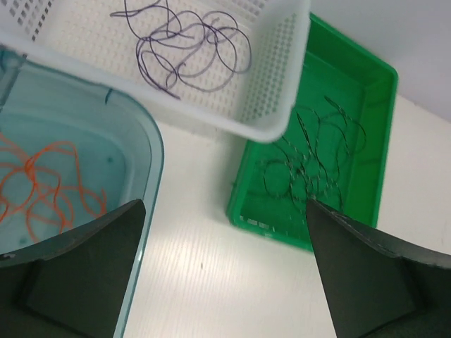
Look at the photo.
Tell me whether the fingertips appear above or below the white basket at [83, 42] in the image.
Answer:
The fingertips appear below the white basket at [83, 42] in the image.
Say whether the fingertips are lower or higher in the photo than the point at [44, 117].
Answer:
The fingertips are lower in the photo.
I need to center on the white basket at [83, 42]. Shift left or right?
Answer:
For the white basket at [83, 42], it's left.
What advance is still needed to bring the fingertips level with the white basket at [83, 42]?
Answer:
Approx. 29.0 centimeters.
